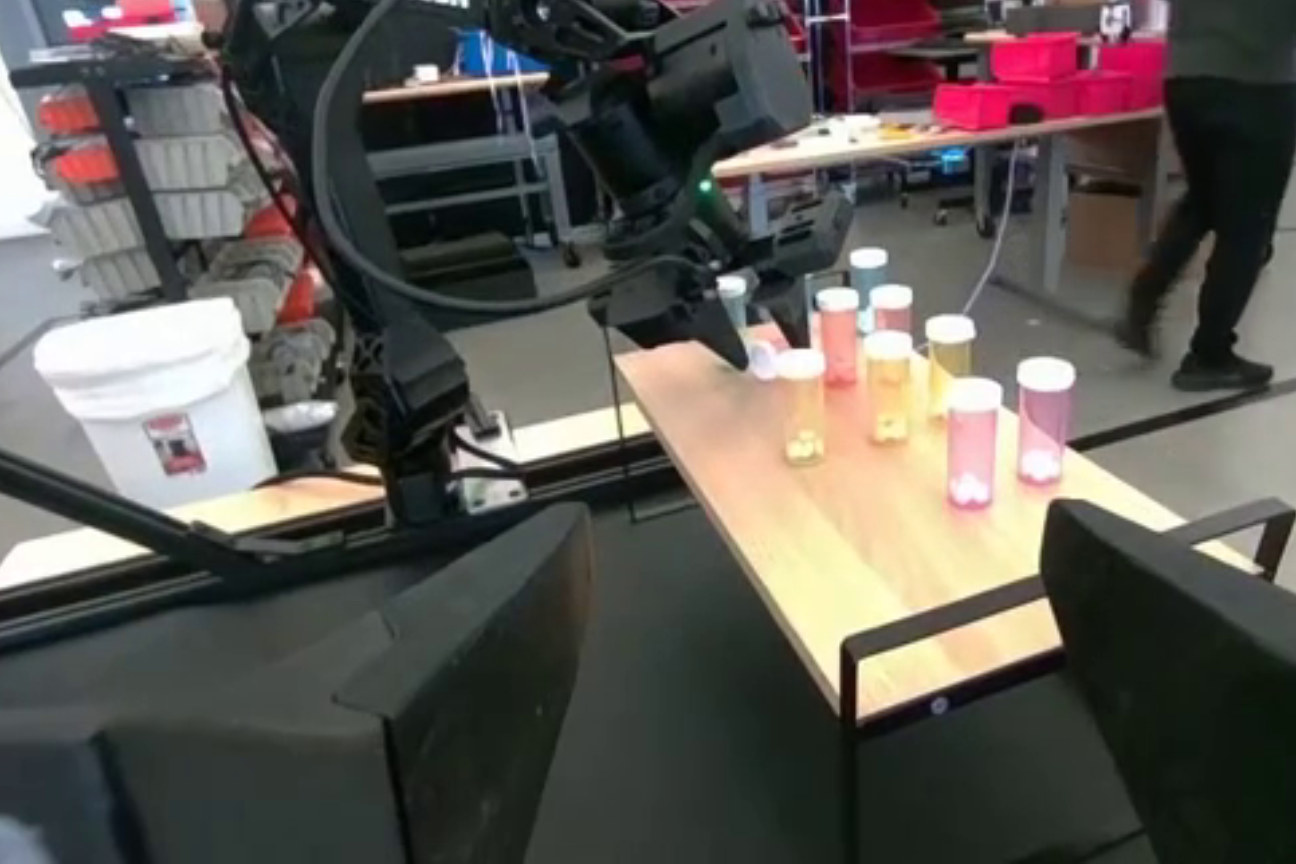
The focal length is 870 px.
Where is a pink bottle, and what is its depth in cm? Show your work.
Location: (1045, 371)
Endpoints: (1046, 358), (1046, 484)
Span in pixels = 484 - 358 = 126 px
Actual span ≈ 6.5 cm
Distance = focal length * actual span / span in pixels = 870 * 6.5 / 126 = 44.9 cm
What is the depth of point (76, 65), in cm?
209.1
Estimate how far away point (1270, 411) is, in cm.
249.9
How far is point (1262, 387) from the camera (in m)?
2.637
